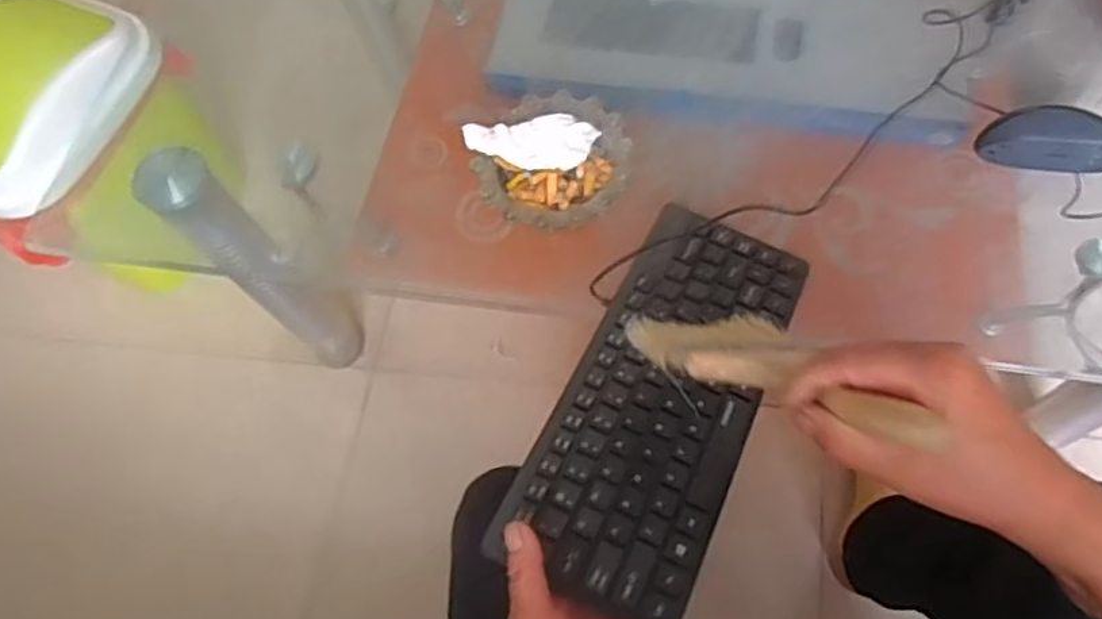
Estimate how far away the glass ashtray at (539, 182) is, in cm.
63.1
